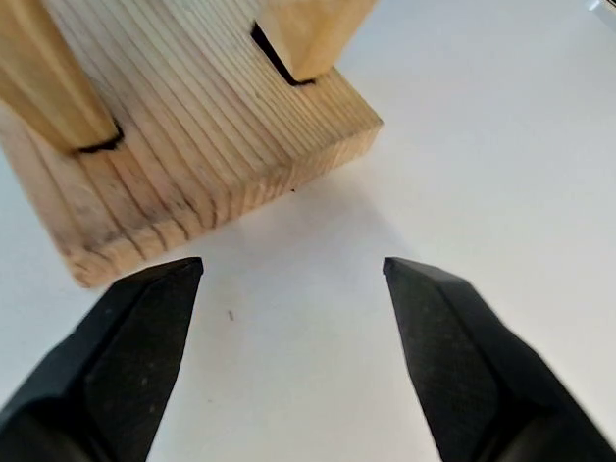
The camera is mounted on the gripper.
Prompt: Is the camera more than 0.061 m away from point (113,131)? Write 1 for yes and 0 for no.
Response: 1

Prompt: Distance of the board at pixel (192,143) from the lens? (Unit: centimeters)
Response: 12.2 cm.

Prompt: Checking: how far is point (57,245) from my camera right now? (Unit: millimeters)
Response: 93 mm.

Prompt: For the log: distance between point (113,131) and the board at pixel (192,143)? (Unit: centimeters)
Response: 2.7 cm.

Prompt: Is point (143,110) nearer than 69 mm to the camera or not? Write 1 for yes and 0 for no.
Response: 0

